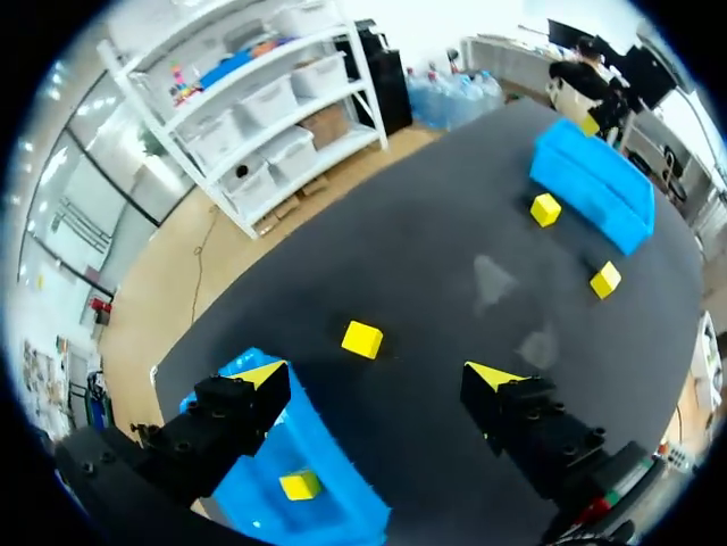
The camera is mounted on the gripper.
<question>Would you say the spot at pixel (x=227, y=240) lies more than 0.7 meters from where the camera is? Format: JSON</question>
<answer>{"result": true}</answer>
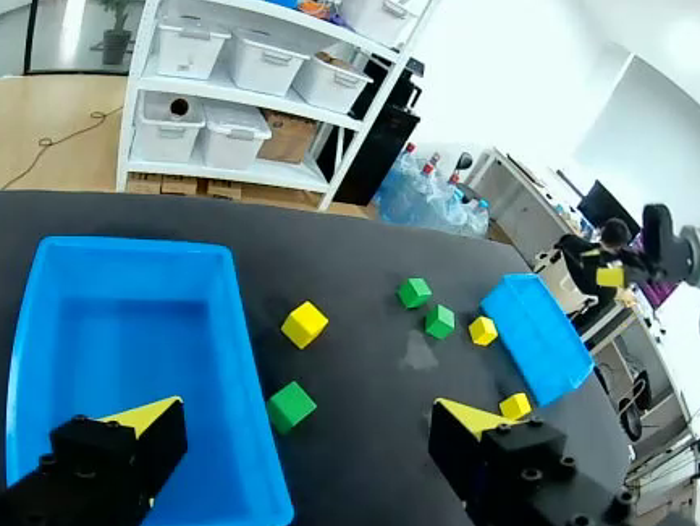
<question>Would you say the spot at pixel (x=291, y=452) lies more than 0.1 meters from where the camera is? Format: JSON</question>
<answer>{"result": true}</answer>
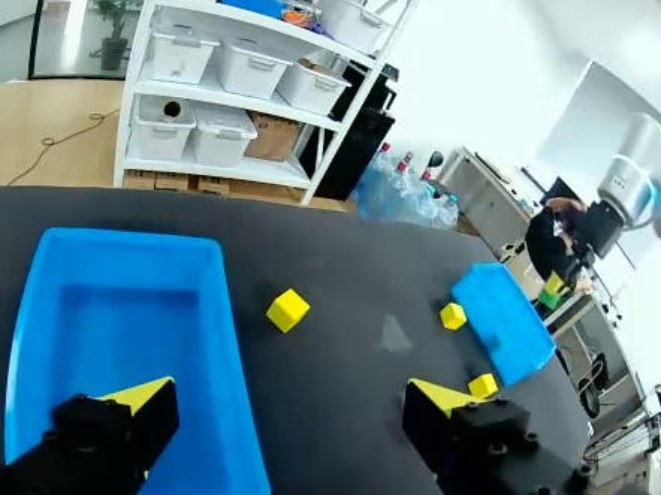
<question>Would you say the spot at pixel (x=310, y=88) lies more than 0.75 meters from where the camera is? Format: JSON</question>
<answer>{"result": true}</answer>
